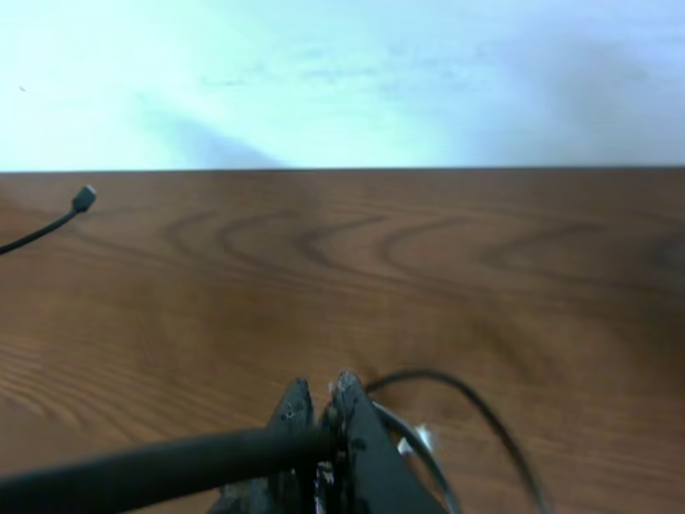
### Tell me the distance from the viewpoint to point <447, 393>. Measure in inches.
16.0 inches from the camera.

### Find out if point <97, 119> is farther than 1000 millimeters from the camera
no

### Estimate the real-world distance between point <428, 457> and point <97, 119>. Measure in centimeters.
Straight line: 55.5 centimeters.

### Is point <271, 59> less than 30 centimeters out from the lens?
no

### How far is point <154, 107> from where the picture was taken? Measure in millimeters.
It's 535 millimeters away.

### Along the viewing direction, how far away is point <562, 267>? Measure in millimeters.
Somewhere near 432 millimeters.

